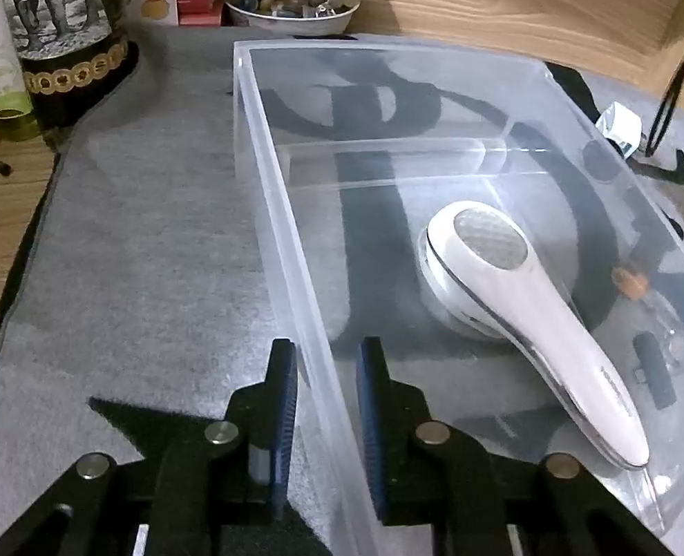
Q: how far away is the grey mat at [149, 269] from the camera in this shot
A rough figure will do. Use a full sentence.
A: The depth of the grey mat at [149, 269] is 18 cm.
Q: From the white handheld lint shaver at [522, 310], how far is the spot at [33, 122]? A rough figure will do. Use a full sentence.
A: From the white handheld lint shaver at [522, 310] to the spot at [33, 122] it is 31 cm.
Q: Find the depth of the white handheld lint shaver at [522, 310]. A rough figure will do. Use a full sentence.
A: In this image, the depth of the white handheld lint shaver at [522, 310] is roughly 16 cm.
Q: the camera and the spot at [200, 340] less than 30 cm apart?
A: yep
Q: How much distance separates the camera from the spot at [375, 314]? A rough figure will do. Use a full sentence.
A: Looking through the camera, the spot at [375, 314] is about 18 cm away.
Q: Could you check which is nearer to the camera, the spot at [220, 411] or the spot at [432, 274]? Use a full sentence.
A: Weighing the spot at [220, 411] against the spot at [432, 274] for camera distance, the nearer is the spot at [220, 411].
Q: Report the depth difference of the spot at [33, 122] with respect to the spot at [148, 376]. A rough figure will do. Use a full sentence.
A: In this image, the spot at [33, 122] is behind the spot at [148, 376] by roughly 6 cm.
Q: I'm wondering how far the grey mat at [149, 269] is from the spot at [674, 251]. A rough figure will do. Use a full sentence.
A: The 3D distance between the spot at [674, 251] and the grey mat at [149, 269] comes to 23 cm.
